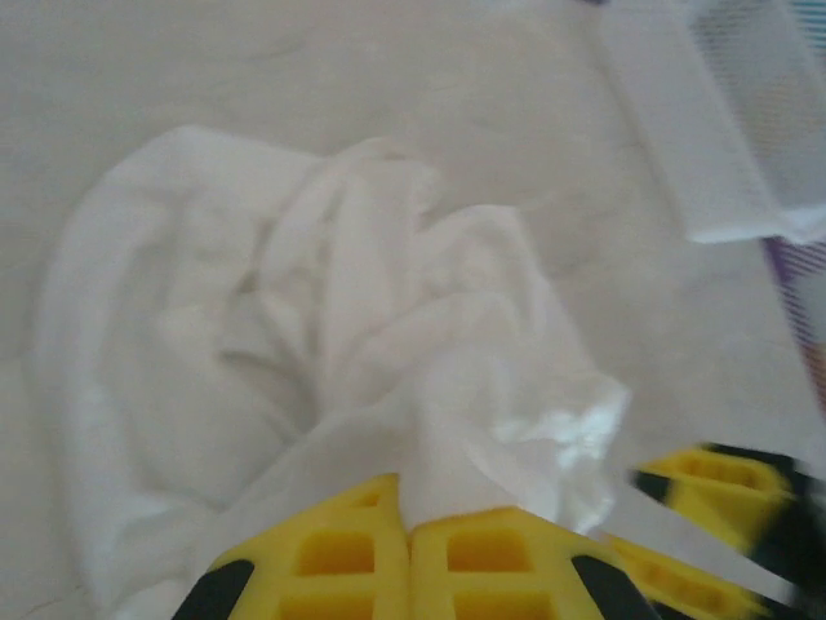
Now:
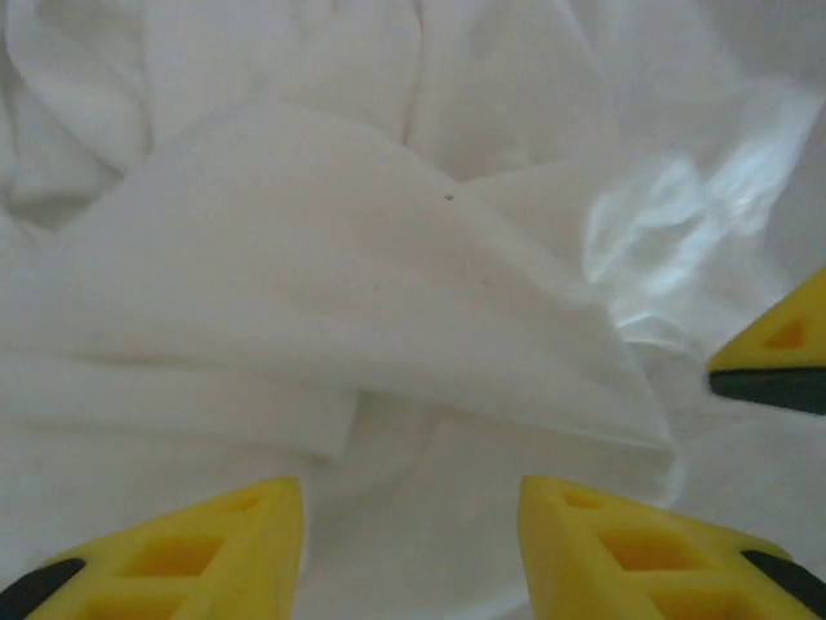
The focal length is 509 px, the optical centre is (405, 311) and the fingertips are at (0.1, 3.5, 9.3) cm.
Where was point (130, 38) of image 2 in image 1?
[311, 286]
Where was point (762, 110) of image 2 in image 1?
[602, 390]
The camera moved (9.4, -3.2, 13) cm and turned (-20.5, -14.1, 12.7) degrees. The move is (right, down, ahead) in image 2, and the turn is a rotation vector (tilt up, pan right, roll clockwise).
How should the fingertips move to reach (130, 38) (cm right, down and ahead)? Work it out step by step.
In image 1: (311, 286)
Lens distortion: small
With the camera's turn undone = (311, 286) rotated by (20.5, 14.1, -12.7) degrees = (411, 104)
Parallax in x = 411 - 130 = 281 px
Pixels from centre = 411 - 405 = 6 px
Depth = (focal length × move right - pixels from centre × move ahead) / parallax = (509 × 9.4 - 6 × 13) / 281 = (4784.6 - 78) / 281 = 4706.6 / 281 = 16.7 cm
Right of the camera ≈ -9.2 cm
Down from the camera ≈ -9.1 cm
Offset = (right, down, depth) - fingertips = (-9.2, -9.1, 16.7) - (0.1, 3.5, 9.3) = (-9.3, -12.6, 7.4) cm
If I closed now, would that point be between the fingertips? no
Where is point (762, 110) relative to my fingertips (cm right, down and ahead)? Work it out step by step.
In image 1: (602, 390)
Lens distortion: small, but the parallax is too slight for a reliable depth
Depth ≈ 24.2 cm
Right of the camera ≈ 17.2 cm
Down from the camera ≈ -9.7 cm
Offset = (right, down, depth) - fingertips = (17.2, -9.7, 24.2) - (0.1, 3.5, 9.3) = (17.1, -13.2, 14.9) cm
If I closed now, would that point be between the fingertips? no
